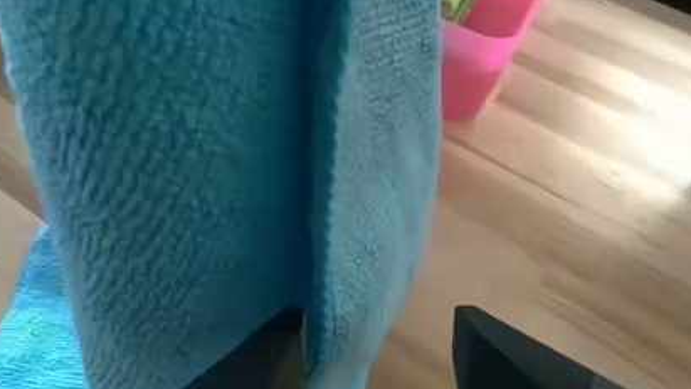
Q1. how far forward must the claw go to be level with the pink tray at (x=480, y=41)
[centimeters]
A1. 19.9 centimetres.

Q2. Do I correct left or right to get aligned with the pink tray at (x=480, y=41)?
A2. Right.

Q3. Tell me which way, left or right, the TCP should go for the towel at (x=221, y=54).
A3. Left.

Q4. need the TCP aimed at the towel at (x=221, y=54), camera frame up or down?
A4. Up.

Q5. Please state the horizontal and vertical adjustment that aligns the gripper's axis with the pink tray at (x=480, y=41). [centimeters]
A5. 6.5 centimetres right / 5.1 centimetres up.

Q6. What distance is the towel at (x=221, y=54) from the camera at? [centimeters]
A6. 8.6 centimetres.

